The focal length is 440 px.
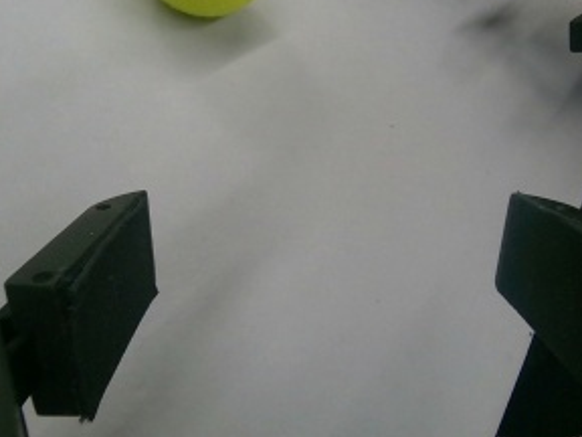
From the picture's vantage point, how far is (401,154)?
0.227 meters

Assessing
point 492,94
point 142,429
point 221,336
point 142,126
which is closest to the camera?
point 142,429

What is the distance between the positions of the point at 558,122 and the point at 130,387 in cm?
30.0

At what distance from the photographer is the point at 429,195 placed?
0.222 m

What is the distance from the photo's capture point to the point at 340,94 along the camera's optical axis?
0.229m

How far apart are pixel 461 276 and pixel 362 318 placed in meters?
0.060

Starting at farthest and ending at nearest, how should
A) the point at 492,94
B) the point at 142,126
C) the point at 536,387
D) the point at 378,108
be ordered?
1. the point at 492,94
2. the point at 378,108
3. the point at 536,387
4. the point at 142,126

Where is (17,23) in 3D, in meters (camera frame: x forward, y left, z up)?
(0.177, 0.114, 0.081)

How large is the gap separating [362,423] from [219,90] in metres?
0.152

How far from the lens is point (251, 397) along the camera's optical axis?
5.93 inches

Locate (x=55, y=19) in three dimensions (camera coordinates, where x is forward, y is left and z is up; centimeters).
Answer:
(18.5, 10.2, 8.6)

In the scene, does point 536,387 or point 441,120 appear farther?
point 441,120

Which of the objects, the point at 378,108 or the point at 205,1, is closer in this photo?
the point at 205,1

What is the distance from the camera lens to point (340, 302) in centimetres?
17.8

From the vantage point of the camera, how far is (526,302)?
0.311 feet

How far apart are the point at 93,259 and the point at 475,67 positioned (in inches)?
11.18

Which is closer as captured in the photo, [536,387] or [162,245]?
[162,245]

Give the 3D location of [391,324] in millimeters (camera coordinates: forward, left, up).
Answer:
(182, -41, -44)

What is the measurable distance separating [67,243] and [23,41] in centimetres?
14.4

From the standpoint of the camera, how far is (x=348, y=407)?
16.1 cm

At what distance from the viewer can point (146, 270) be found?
97 mm

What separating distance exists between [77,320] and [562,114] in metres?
0.330

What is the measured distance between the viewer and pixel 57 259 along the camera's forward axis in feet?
0.229
